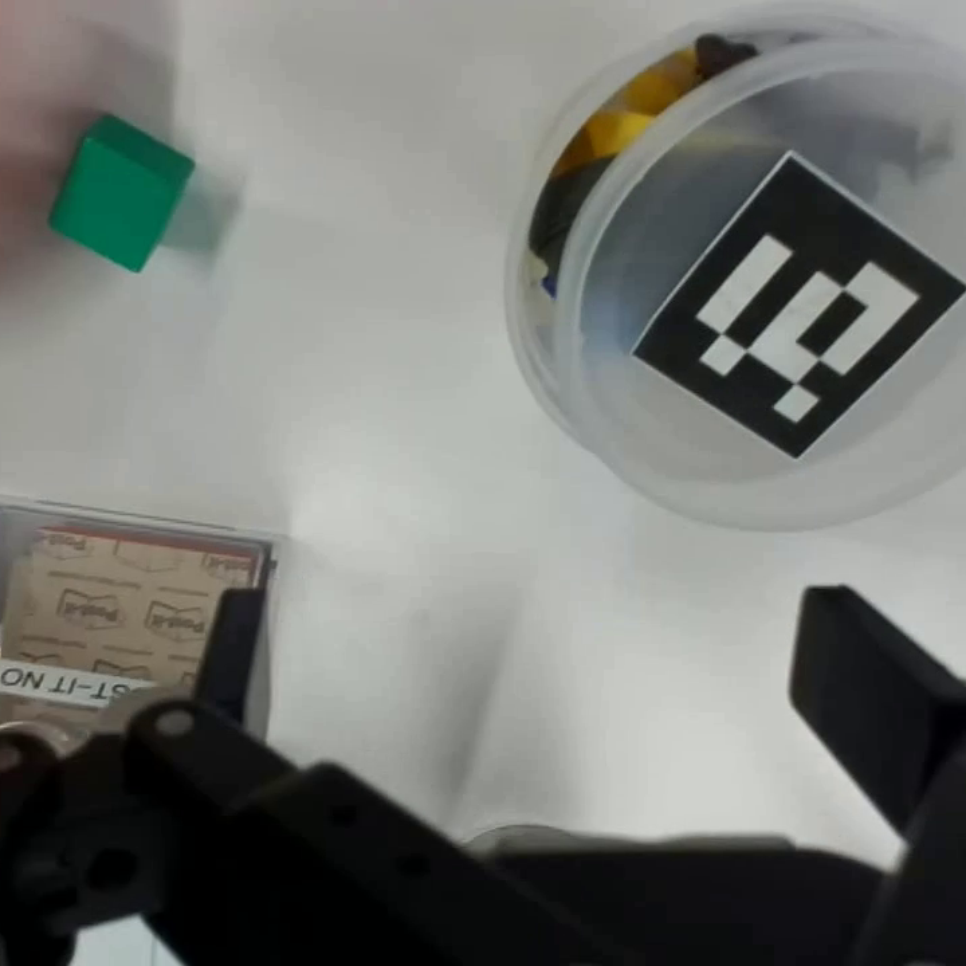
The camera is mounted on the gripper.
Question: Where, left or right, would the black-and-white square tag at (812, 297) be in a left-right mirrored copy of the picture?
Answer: left

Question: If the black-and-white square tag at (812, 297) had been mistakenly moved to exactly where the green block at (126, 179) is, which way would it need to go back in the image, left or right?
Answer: right

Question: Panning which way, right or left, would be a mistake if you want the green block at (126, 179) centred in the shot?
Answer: right

